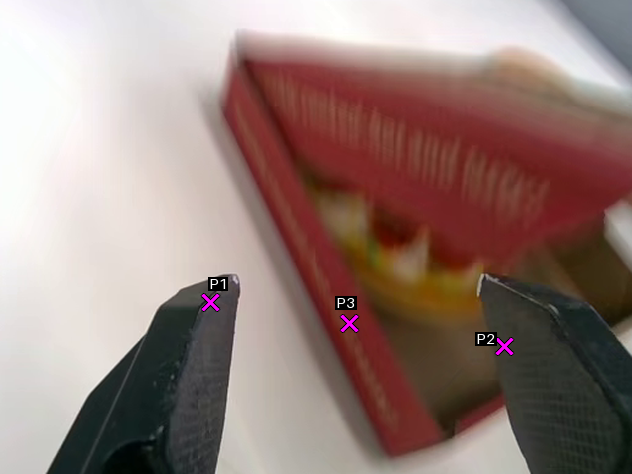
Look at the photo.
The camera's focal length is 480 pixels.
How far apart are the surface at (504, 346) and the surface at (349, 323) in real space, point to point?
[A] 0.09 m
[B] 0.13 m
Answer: B
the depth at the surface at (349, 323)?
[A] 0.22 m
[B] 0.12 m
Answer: A
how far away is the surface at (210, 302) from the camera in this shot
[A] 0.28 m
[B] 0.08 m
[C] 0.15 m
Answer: B
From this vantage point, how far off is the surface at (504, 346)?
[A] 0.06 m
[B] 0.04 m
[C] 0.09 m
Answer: C
